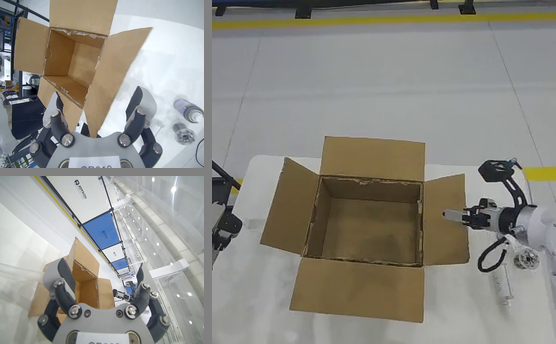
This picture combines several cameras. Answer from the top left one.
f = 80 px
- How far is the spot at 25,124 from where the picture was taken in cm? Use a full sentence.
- The estimated depth of the spot at 25,124 from the camera is 66.9 centimetres.
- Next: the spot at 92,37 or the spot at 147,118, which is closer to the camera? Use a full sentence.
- Between the spot at 147,118 and the spot at 92,37, the nearer to the camera turns out to be the spot at 147,118.
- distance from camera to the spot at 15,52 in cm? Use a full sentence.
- The estimated depth of the spot at 15,52 from the camera is 29.1 centimetres.
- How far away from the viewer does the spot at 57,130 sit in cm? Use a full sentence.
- The camera is separated from the spot at 57,130 by 6.4 centimetres.
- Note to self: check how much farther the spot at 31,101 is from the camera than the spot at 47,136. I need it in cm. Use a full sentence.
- Relative to the spot at 47,136, the spot at 31,101 is further back by 73.0 centimetres.
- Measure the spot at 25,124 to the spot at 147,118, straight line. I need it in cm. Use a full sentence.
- The distance of the spot at 25,124 from the spot at 147,118 is about 99.9 centimetres.
